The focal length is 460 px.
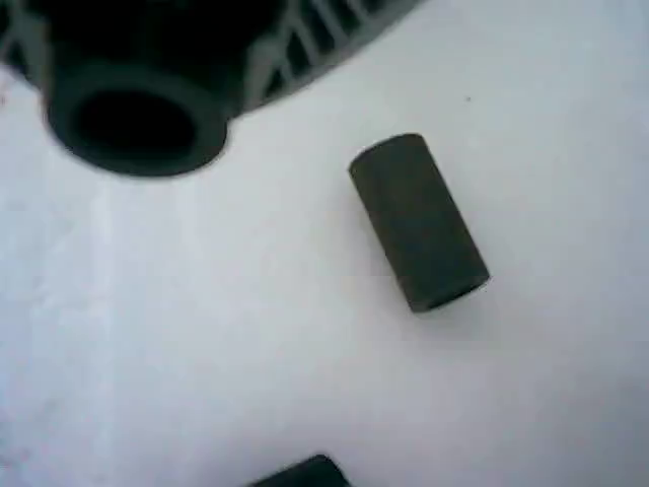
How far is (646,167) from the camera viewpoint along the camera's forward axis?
20.6cm

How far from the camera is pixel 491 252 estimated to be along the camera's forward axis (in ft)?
0.742
